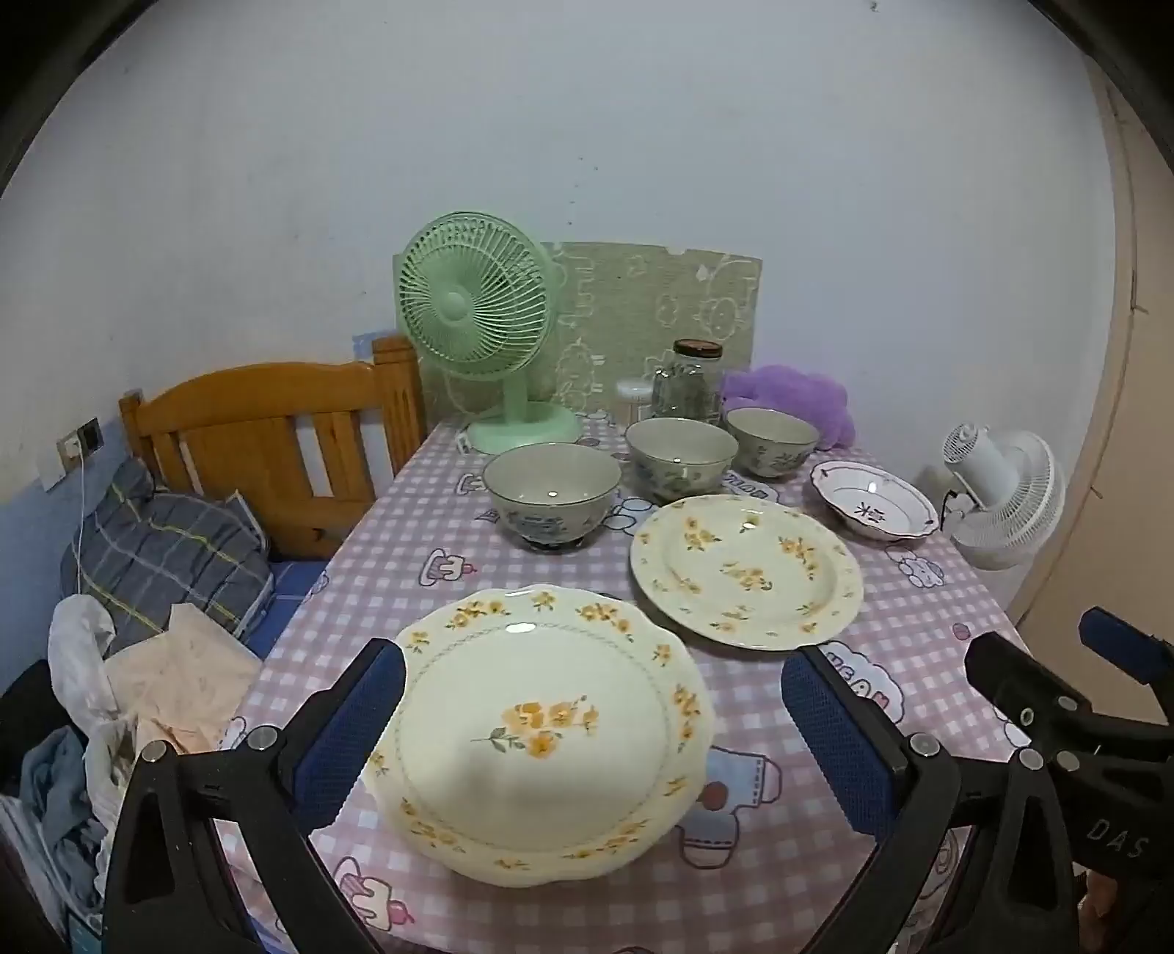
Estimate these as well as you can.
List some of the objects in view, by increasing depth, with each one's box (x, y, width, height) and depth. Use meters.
yellow floral plate: [362, 586, 351, 301], 0.255 m
yellow floral plate: [630, 495, 233, 156], 0.390 m
green electric fan: [395, 212, 186, 242], 0.443 m
ceramic bowl: [482, 443, 139, 103], 0.449 m
ceramic bowl: [726, 407, 93, 72], 0.488 m
white shallow bowl: [812, 460, 127, 82], 0.497 m
ceramic bowl: [625, 418, 113, 82], 0.521 m
glass jar: [652, 339, 71, 86], 0.609 m
purple plush toy: [722, 365, 133, 85], 0.620 m
wooden headboard: [120, 335, 306, 223], 0.724 m

